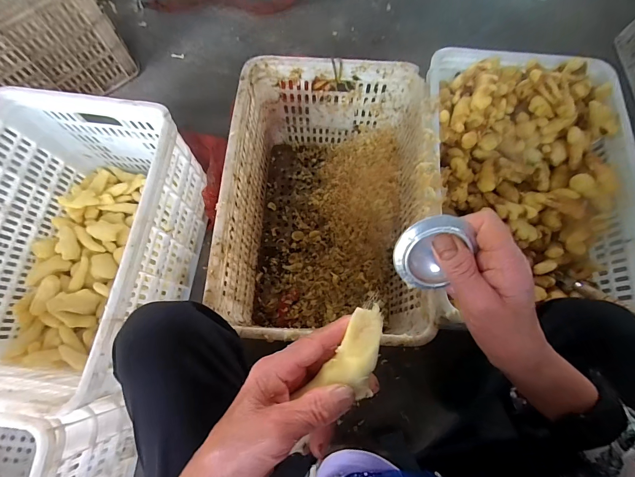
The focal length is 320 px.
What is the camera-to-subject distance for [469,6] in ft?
3.228

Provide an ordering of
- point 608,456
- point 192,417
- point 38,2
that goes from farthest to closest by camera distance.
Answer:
point 38,2
point 192,417
point 608,456

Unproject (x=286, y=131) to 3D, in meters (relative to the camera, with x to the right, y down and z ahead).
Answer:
(-0.078, -0.274, 0.807)

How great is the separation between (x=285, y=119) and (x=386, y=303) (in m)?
0.498

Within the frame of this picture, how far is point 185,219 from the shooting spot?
0.707 metres

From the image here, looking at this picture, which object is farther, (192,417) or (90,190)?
(90,190)

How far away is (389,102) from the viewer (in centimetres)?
69.0

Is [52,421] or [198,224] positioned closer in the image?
[52,421]

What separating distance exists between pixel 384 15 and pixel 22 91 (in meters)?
0.973

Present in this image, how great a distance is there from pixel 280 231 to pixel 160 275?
291 mm

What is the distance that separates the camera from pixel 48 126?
684 mm

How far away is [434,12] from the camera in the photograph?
0.989 metres

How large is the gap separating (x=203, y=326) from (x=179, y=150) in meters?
0.414

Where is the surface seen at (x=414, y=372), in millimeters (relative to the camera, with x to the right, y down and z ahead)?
(219, 302, 716)

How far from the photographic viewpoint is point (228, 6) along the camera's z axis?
998 millimetres

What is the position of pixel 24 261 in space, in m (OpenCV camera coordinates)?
(-0.643, 0.050, 0.694)

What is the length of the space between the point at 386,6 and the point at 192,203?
0.890 meters

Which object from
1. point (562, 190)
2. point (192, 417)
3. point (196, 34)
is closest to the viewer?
point (192, 417)

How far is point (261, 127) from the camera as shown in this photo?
73.5 cm

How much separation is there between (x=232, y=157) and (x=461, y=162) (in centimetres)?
43.7

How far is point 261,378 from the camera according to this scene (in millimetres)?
217

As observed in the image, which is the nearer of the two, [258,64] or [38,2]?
[258,64]

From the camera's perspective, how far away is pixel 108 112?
603 mm
